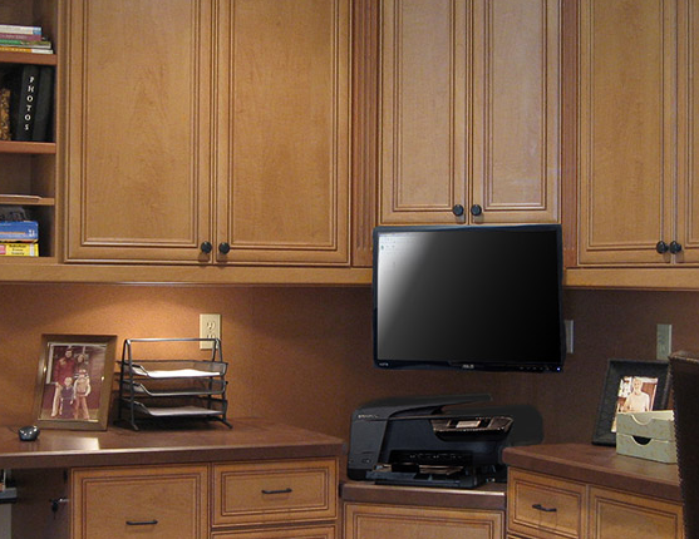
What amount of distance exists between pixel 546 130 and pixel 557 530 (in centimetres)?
117

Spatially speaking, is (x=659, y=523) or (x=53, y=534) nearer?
(x=659, y=523)

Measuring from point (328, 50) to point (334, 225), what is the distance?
52cm

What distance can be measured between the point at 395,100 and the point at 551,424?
1191 mm

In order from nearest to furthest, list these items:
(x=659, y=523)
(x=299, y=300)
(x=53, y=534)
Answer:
(x=659, y=523) < (x=53, y=534) < (x=299, y=300)

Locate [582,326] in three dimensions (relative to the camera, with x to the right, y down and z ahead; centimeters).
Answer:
(75, 18, 418)

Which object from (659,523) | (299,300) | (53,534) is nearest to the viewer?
(659,523)

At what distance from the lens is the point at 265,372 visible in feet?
13.9

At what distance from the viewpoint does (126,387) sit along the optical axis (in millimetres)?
3925

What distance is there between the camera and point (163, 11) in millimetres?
3782

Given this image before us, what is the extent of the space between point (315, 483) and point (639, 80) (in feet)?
4.67

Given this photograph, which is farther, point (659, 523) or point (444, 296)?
point (444, 296)

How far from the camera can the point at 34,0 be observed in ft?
13.0

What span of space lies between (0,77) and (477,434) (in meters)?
1.76

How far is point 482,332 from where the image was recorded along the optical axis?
384cm

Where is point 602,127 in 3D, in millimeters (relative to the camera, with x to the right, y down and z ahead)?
(704, -395, 3622)

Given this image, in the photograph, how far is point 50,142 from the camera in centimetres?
377

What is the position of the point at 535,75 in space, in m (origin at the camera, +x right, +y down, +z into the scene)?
(0.54, -0.56, 3.80)

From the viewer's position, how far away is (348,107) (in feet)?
13.0

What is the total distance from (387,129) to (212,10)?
616 millimetres

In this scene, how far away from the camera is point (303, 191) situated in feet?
12.8

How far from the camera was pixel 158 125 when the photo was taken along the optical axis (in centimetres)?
378

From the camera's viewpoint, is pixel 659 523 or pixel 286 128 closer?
pixel 659 523
